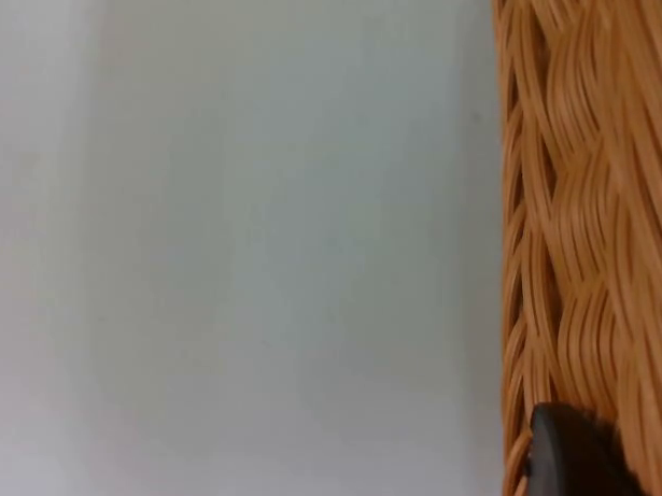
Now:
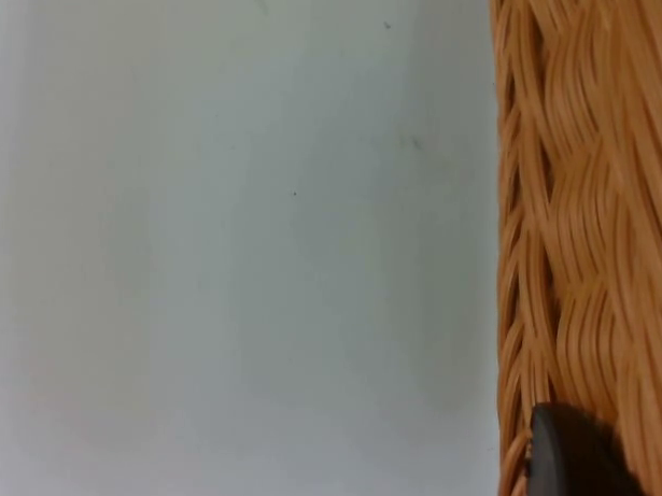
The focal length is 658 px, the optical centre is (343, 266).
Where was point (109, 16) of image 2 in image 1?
[216, 139]
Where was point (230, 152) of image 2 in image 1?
[327, 246]
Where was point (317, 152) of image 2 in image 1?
[405, 237]
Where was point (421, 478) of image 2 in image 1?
out of view
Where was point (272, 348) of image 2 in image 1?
[376, 426]
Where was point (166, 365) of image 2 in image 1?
[281, 448]
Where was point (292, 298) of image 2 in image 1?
[391, 377]
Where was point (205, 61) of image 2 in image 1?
[300, 167]
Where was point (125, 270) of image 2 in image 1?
[241, 363]
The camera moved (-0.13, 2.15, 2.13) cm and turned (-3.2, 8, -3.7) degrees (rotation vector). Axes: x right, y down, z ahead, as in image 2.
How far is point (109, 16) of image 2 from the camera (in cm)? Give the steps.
In image 1: (216, 139)
Lens distortion: small
Without the rotation = (216, 139) rotated by (3.2, -8, 3.7) degrees = (125, 83)
Shift in y = 83 - 16 = 67 px
Pixels from centre = 83 - 266 = -183 px
Depth = (focal length * move down - pixels from centre * move ahead) / shift = (658 * 2.15 - (-183) * 2.13) / 67 = (1414.7 - (-389.79)) / 67 = 1804.49 / 67 = 26.9 cm
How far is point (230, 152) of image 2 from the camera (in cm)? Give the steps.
In image 1: (327, 246)
Lens distortion: small
Without the rotation = (327, 246) rotated by (3.2, -8, 3.7) degrees = (237, 205)
Shift in y = 205 - 152 = 53 px
Pixels from centre = 205 - 266 = -61 px
Depth = (focal length * move down - pixels from centre * move ahead) / shift = (658 * 2.15 - (-61) * 2.13) / 53 = (1414.7 - (-129.93)) / 53 = 1544.63 / 53 = 29.1 cm
